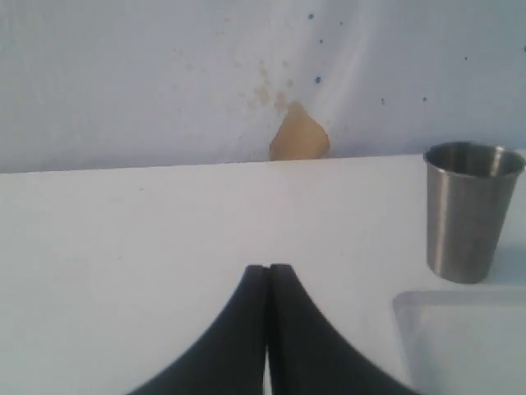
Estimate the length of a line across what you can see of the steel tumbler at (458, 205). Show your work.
Actual size: about 14.2 cm
Edge pixels: (435, 273), (480, 144)
Apparent size = sqrt((480 - 435)^2 + (273 - 144)^2) = 137 px
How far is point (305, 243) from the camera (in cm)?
49.5
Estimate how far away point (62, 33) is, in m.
0.69
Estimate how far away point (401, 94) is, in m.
0.72
